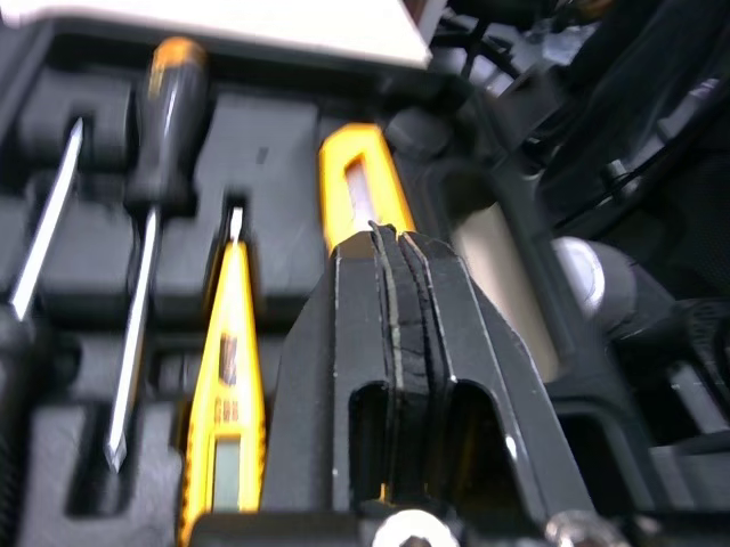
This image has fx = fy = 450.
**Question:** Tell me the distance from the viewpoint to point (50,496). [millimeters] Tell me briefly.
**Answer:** About 91 mm.

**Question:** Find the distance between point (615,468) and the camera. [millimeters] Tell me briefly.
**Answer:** 123 mm from the camera.

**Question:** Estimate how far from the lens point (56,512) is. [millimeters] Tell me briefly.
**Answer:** About 89 mm from the camera.

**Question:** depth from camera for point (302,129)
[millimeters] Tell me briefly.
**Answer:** Roughly 179 mm from the viewpoint.

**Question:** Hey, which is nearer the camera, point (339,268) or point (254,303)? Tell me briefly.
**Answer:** Point (339,268) is the nearer one.

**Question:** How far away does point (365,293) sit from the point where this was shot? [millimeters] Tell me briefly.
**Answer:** Close to 68 mm.

